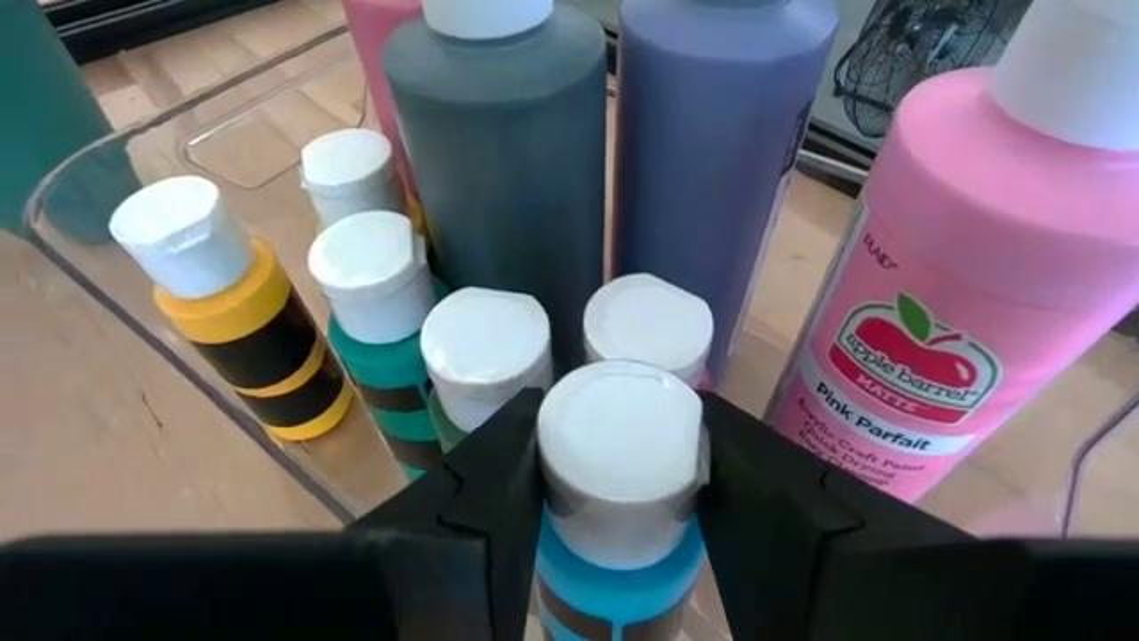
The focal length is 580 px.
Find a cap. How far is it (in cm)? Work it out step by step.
Location: (175, 230)
Edge pixels: (148, 186), (216, 292)
Size in the image = √((216 − 148)² + (292 − 186)²) = 126 px
Real size ≈ 3.3 cm
Depth = focal length × real size / size in the image = 580 × 3.3 / 126 = 15.2 cm
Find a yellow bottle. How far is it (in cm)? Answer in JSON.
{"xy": [226, 300], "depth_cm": 16.0}
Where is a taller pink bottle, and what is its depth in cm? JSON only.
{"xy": [983, 282], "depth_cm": 9.6}
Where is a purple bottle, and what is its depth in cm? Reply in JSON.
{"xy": [721, 59], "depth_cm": 12.0}
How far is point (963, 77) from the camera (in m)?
0.10
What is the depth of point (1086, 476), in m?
0.20
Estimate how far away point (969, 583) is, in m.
0.04
